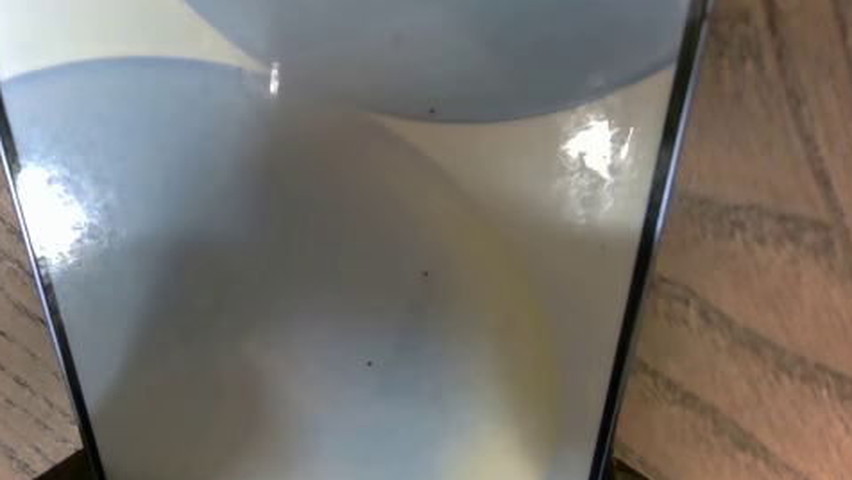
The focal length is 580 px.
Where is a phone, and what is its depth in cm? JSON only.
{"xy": [339, 149], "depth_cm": 6.3}
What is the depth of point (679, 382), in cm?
8.7
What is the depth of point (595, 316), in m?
0.071
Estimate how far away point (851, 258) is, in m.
0.078
